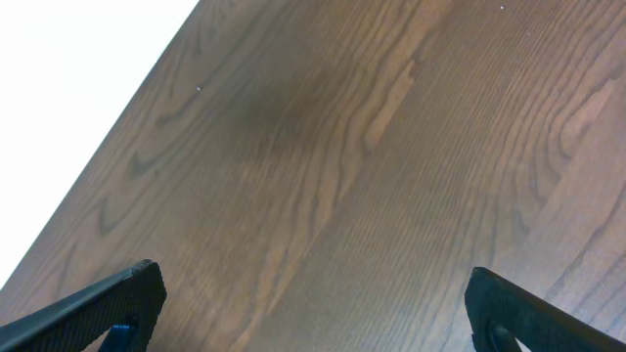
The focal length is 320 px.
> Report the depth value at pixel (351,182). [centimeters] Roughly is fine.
37 cm
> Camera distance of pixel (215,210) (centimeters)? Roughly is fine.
41 cm
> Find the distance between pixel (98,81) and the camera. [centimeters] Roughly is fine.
42 cm
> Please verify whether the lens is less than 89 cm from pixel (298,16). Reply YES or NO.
YES
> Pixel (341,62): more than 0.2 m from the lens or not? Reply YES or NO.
YES
